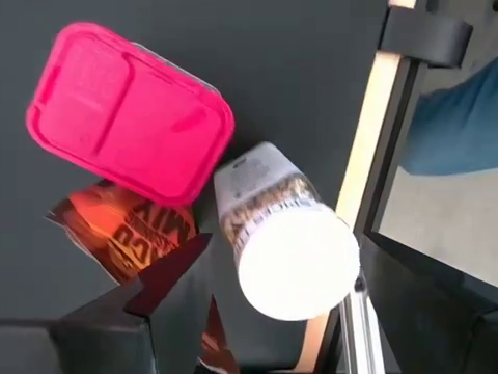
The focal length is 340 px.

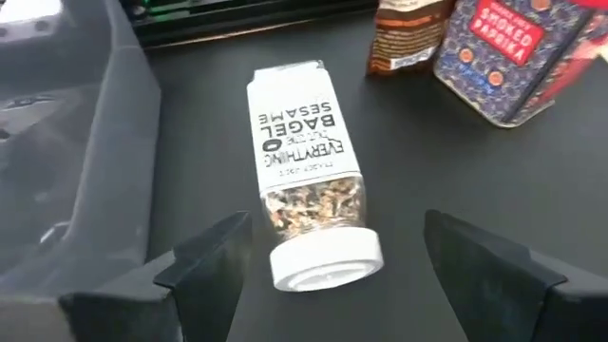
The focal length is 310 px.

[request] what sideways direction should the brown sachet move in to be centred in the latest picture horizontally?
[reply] left
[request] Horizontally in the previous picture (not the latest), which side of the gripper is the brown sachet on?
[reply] left
